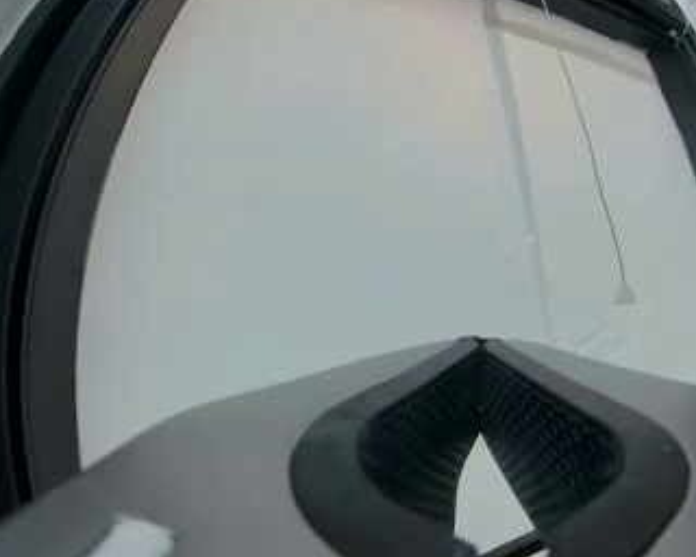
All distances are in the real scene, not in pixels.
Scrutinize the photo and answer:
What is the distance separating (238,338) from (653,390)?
0.259 m

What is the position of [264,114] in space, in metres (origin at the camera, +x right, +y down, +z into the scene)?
(-0.086, -0.146, 0.295)

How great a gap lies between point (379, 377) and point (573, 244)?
1.010 ft

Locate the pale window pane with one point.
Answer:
(342,181)

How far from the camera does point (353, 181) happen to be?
29.1 centimetres

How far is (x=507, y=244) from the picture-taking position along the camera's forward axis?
11.46 inches

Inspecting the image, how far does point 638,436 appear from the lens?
0.049 metres

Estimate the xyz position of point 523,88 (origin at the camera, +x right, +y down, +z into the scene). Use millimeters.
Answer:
(209, -237, 324)

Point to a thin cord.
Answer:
[599,181]

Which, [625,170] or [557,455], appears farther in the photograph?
[625,170]

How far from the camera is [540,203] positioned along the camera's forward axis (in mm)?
301

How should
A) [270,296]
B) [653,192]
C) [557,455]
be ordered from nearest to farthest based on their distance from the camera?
[557,455], [270,296], [653,192]

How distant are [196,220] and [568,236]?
35.6 centimetres

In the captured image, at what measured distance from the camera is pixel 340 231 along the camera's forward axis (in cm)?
28.4

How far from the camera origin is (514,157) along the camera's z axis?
1.007 ft

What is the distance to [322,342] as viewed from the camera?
0.888 ft

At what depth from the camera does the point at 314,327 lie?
272 millimetres

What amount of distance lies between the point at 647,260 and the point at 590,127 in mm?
201

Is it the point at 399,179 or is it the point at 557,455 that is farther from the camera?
the point at 399,179
